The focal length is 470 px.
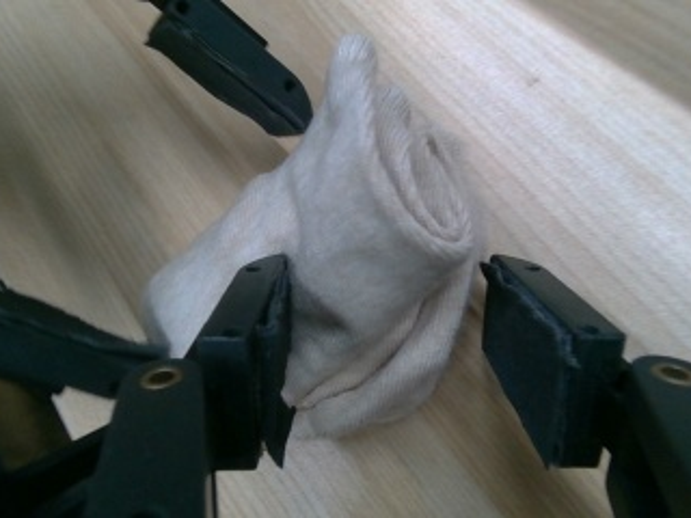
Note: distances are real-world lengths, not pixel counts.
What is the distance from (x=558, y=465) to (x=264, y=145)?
0.360 feet

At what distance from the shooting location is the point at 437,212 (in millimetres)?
83

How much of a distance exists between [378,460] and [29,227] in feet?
0.45

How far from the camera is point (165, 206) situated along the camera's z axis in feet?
0.47

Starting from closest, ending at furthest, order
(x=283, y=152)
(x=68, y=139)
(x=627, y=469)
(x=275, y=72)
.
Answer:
1. (x=627, y=469)
2. (x=275, y=72)
3. (x=283, y=152)
4. (x=68, y=139)

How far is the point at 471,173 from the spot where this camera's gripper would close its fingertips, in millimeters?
37

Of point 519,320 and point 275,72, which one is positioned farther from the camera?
point 275,72

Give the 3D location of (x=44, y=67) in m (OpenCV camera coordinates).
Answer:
(-0.114, -0.072, 0.176)

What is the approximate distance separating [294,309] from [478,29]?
95 millimetres

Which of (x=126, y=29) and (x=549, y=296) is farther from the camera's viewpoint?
(x=126, y=29)

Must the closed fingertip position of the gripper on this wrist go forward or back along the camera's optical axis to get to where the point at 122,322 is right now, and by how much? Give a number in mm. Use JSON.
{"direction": "forward", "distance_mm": 26}

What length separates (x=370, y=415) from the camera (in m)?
0.10

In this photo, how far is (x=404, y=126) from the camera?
8.1cm

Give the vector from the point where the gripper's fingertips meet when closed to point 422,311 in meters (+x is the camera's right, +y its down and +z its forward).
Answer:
(0.005, 0.003, -0.027)

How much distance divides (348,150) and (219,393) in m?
0.04

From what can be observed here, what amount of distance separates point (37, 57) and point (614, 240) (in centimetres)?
20.6

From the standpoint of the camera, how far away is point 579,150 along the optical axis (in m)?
0.11

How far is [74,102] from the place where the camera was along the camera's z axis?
0.17m

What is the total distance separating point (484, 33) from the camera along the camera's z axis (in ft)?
0.42

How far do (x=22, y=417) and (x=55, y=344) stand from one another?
147mm

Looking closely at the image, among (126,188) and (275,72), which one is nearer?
(275,72)

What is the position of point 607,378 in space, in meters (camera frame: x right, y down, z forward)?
(0.037, 0.017, 0.065)

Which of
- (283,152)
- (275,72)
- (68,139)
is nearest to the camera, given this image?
(275,72)

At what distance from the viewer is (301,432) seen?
10.8cm

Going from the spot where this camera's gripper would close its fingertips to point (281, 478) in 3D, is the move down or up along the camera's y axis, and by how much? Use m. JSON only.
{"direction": "down", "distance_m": 0.047}

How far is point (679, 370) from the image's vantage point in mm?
62

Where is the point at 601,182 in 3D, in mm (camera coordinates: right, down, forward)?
(60, -18, 109)
